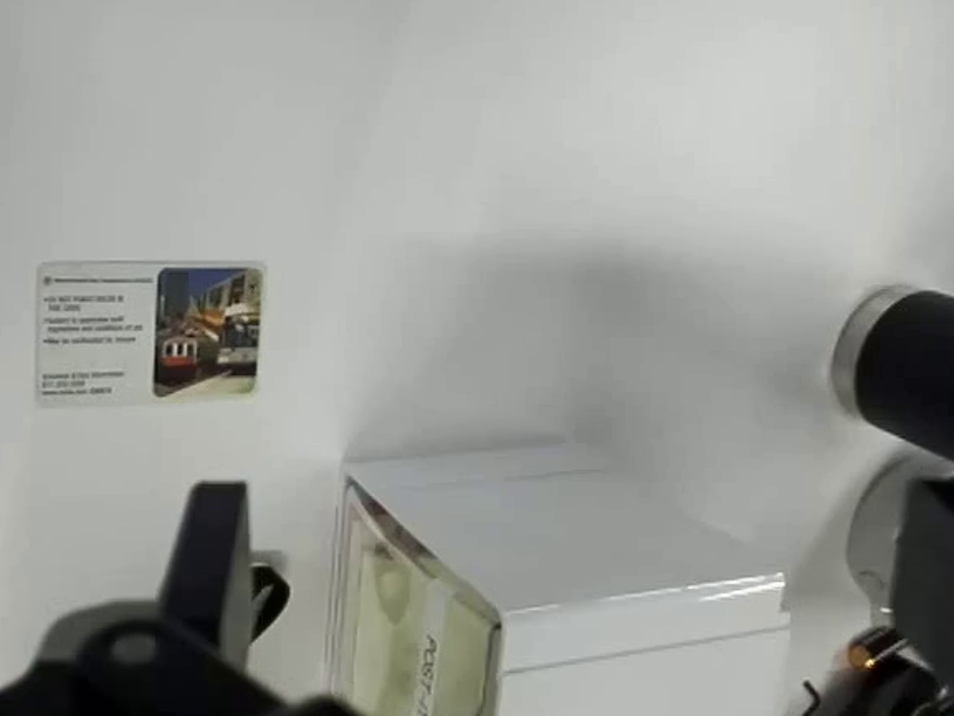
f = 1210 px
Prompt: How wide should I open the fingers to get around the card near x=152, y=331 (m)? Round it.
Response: About 0.05 meters, judging by the image.

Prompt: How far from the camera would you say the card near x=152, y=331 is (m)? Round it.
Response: The depth is 0.45 meters.

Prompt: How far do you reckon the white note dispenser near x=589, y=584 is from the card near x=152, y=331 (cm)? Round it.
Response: ~18 centimeters

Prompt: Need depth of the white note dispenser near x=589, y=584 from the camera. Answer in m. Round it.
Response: Looks like 0.40 meters.

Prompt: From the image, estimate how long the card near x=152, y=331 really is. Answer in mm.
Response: Probably 83 millimeters.

